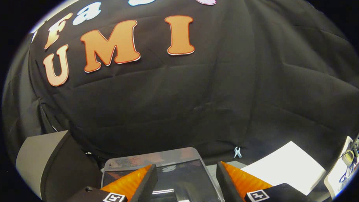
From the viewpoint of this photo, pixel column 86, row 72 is 650 millimeters away.
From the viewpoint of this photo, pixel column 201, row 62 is 868 millimeters away.
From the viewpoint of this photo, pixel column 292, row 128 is 741 millimeters away.
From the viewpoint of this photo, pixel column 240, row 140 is 1177 millimeters away.
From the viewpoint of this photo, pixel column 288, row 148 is 420 millimeters away.
